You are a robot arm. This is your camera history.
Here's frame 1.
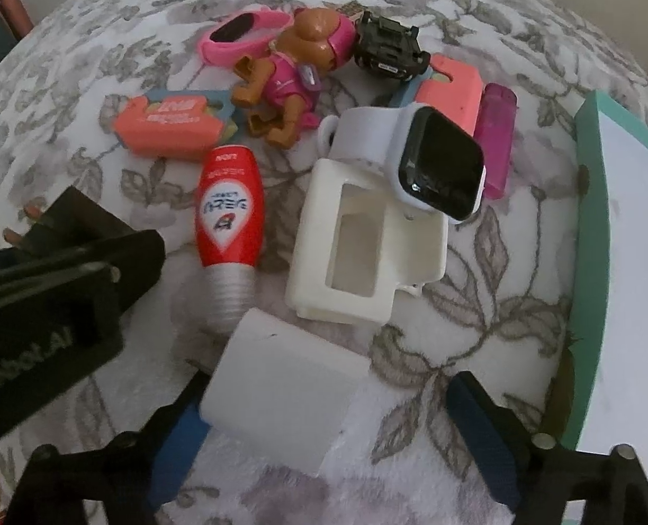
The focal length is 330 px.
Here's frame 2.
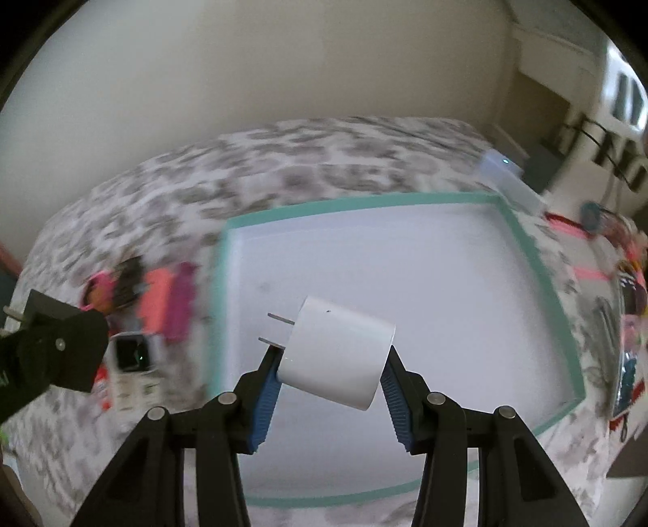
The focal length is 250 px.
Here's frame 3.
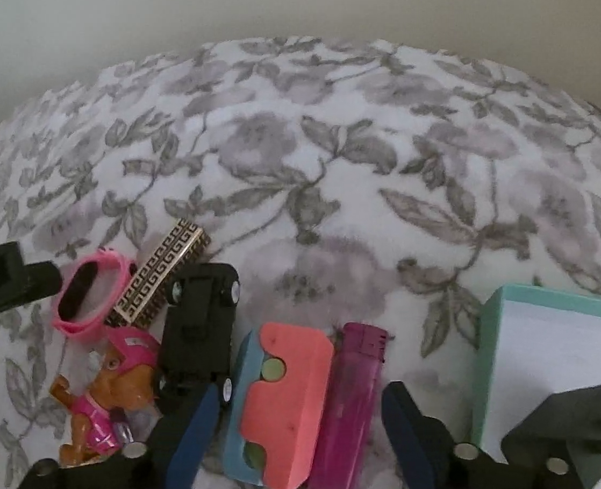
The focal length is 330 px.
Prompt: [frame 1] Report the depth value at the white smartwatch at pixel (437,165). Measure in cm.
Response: 9.4 centimetres.

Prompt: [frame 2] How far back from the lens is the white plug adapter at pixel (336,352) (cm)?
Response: Looks like 10.0 centimetres.

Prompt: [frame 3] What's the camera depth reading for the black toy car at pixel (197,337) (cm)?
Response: Somewhere near 13.5 centimetres.

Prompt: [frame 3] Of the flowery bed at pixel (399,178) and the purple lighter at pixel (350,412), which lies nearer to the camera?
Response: The purple lighter, by the look of it.

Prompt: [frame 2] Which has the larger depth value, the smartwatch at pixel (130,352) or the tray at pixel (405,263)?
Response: The more distant is the tray.

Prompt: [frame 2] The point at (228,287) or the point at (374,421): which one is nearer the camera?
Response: That would be the point at (374,421).

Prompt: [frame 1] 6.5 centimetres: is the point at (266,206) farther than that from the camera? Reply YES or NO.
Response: YES.

